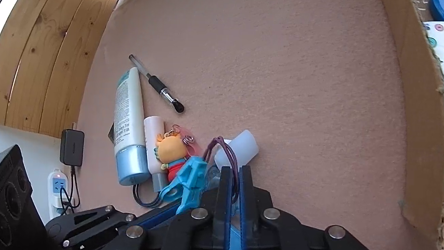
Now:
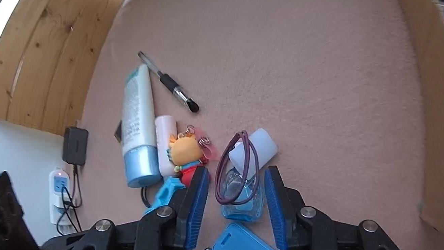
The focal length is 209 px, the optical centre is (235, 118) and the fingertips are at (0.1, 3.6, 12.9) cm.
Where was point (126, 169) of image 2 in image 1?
[118, 167]
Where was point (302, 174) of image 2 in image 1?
[281, 171]
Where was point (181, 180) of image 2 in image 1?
[167, 177]
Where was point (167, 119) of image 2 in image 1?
[154, 120]
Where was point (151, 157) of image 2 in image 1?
[140, 155]
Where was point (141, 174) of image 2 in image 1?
[131, 172]
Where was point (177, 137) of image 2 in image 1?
[163, 136]
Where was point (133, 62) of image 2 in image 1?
[125, 64]
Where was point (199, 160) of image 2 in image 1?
[184, 158]
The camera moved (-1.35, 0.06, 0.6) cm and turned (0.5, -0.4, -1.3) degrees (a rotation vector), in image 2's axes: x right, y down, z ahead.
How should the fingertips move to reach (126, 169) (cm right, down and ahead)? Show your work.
Match in image 1: (118, 167)
Lens distortion: too large to triangulate
Depth ~ 17.6 cm
Right of the camera ~ -10.3 cm
Down from the camera ~ 4.9 cm
Offset = (right, down, depth) - fingertips = (-10.3, 4.9, 17.6) - (0.1, 3.6, 12.9) = (-10.4, 1.3, 4.7) cm
Would closing now pinch that exact spot? no
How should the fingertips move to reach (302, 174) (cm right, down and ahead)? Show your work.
Match in image 1: (281, 171)
Lens distortion: too large to triangulate
Depth ~ 12.9 cm
Right of the camera ~ 4.4 cm
Down from the camera ~ 3.7 cm
Offset = (right, down, depth) - fingertips = (4.4, 3.7, 12.9) - (0.1, 3.6, 12.9) = (4.3, 0.1, 0.0) cm
Would closing now pinch that exact spot? maybe
